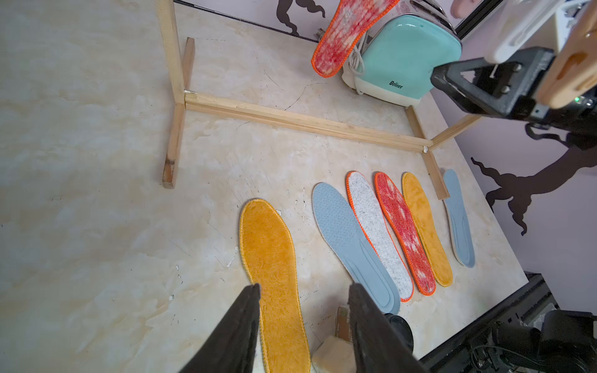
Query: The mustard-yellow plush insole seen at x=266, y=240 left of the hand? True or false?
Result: True
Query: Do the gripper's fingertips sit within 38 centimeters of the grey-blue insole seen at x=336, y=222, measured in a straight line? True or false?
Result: True
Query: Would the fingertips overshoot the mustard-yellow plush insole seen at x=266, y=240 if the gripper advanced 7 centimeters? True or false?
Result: False
